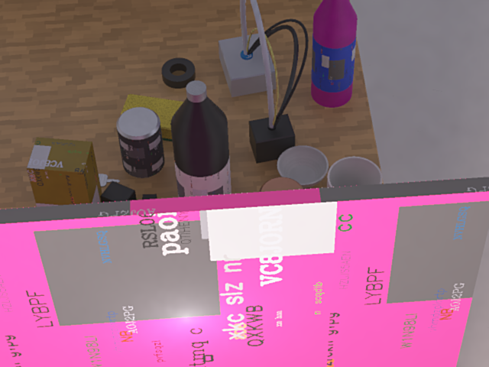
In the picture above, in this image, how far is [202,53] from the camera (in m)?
2.189

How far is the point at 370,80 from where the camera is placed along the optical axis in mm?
3290

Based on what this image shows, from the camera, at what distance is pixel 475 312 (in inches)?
109.87

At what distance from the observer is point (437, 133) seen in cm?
315.8

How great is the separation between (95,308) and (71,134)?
776mm

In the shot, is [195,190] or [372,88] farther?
[372,88]

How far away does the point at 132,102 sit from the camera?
2065mm

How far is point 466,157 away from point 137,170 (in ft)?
4.500

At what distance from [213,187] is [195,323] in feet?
1.546

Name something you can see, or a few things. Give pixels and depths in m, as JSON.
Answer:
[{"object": "bottle", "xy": [200, 145], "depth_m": 1.738}, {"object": "box", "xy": [63, 172], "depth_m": 1.807}]

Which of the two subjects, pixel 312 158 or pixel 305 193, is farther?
pixel 312 158

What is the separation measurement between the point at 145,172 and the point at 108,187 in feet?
0.285

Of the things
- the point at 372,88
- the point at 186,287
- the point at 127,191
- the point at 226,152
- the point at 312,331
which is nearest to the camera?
the point at 186,287

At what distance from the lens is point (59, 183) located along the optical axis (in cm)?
183.1

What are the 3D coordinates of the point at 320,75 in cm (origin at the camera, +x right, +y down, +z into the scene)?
(13.5, -19.2, 203.9)

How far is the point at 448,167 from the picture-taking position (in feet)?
10.103

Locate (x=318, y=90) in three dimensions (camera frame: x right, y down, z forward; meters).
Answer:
(0.135, -0.168, 2.072)

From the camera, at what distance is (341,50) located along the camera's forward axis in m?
1.982
